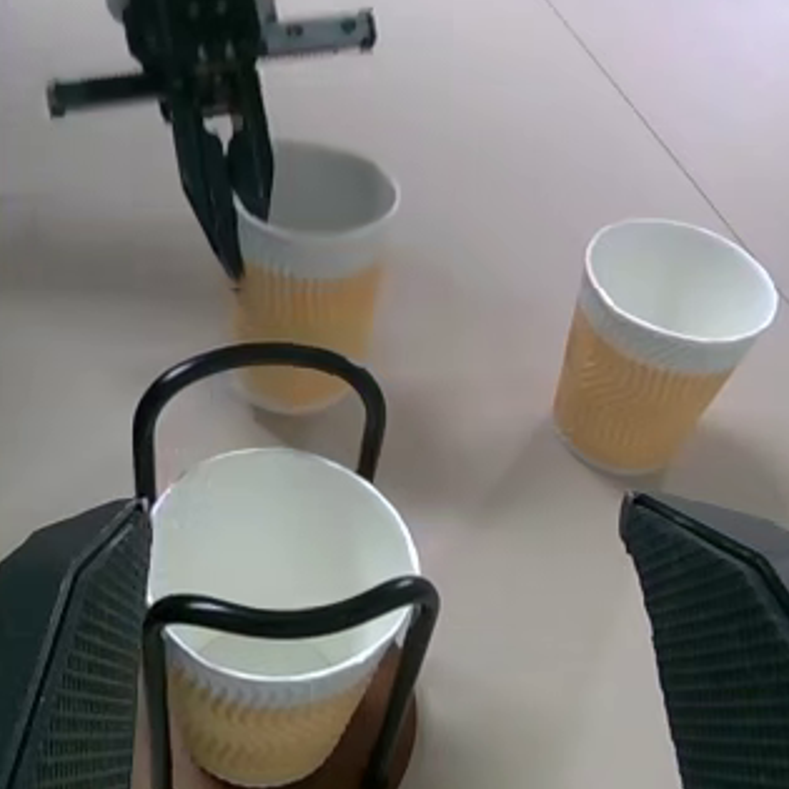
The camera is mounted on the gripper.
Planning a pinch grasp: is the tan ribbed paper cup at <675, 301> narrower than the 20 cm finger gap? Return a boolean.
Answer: True
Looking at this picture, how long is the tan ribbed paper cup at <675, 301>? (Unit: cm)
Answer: 10.0 cm.
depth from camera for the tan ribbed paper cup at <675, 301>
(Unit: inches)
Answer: 16.0 in.
